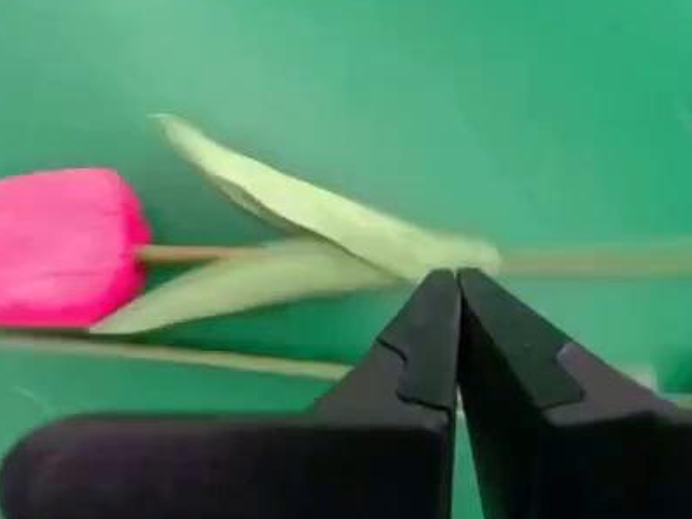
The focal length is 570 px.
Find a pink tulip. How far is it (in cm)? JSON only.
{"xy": [32, 246], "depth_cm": 13.1}
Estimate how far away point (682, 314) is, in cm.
20.8
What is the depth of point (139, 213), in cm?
14.7
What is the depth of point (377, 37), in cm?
18.4
